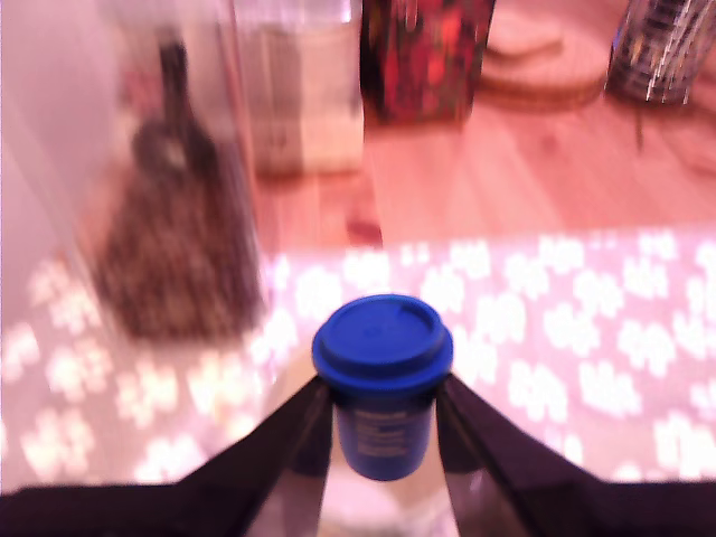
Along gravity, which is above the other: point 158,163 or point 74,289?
point 158,163

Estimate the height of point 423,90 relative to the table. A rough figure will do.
3 cm

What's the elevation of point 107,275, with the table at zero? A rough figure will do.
6 cm

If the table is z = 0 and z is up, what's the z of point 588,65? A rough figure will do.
3 cm

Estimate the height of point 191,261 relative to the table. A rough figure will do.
7 cm

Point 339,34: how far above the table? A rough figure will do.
11 cm

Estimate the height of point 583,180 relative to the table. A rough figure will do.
0 cm

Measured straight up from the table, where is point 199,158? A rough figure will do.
13 cm

